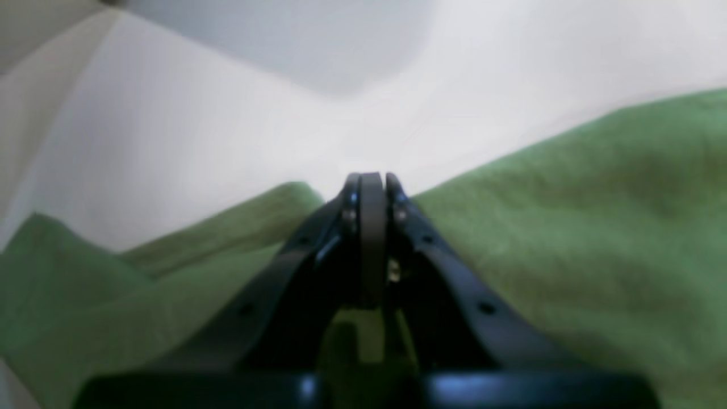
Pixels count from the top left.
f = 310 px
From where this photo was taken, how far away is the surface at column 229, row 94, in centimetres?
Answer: I'd estimate 15.8 cm.
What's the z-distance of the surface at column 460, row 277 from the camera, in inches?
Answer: It's roughly 2.8 in from the lens.
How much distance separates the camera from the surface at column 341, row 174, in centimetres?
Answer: About 13.6 cm from the camera.
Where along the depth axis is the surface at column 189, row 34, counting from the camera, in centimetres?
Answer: Estimated at 17.3 cm.
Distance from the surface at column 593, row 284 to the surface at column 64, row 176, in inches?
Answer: It comes to 10.4 in.
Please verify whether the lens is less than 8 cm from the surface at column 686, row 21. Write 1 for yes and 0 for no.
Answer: 0
